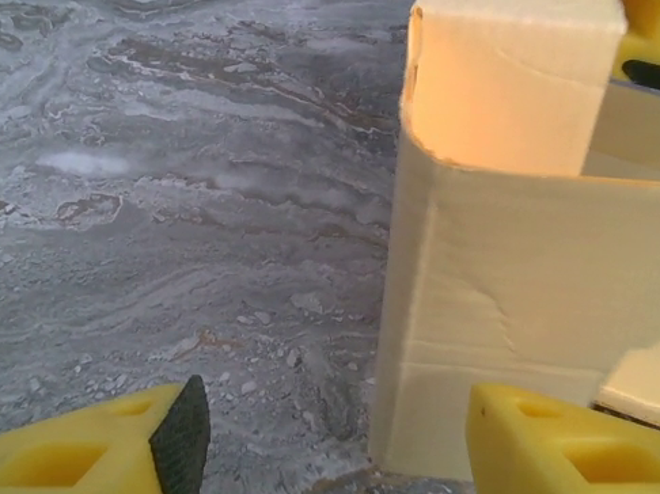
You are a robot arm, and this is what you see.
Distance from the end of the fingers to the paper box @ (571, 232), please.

50 millimeters in a straight line.

